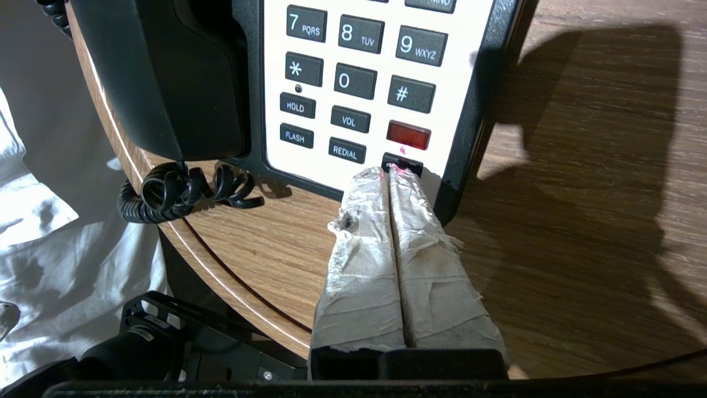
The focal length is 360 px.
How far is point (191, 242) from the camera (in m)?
0.23
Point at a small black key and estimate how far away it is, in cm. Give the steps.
Location: (402, 164)
Opposite edges: (382, 160), (423, 167)
Span in the image = √((423 − 382)² + (167 − 160)²) = 42 px
Actual span ≈ 1.4 cm
Depth = focal length × actual span ÷ span in the image = 360 × 1.4 ÷ 42 = 12.0 cm
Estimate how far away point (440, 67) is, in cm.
10.0
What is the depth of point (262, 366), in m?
0.44
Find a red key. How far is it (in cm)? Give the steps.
Location: (409, 134)
Opposite edges: (388, 129), (429, 141)
Span in the image = √((429 − 388)² + (141 − 129)²) = 43 px
Actual span ≈ 1.4 cm
Depth = focal length × actual span ÷ span in the image = 360 × 1.4 ÷ 43 = 11.7 cm
